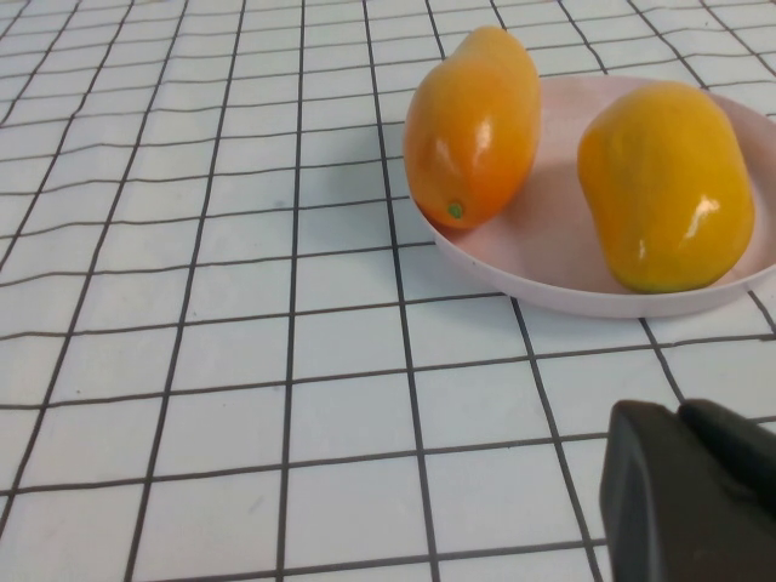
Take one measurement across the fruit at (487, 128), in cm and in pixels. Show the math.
True span ≈ 6.0 cm
Edge pixels: (407, 119), (538, 134)
Span in pixels = √((538 - 407)² + (134 - 119)²) = 132 px
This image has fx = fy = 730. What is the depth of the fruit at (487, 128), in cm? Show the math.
Depth = focal length · true span / span in pixels = 730 · 6.0 / 132 = 33.2 cm
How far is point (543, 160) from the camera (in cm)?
38.9
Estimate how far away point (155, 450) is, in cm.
27.1
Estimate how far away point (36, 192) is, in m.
0.411
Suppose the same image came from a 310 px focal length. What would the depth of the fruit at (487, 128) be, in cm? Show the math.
Depth = focal length · true span / span in pixels = 310 · 6.0 / 132 = 14.1 cm
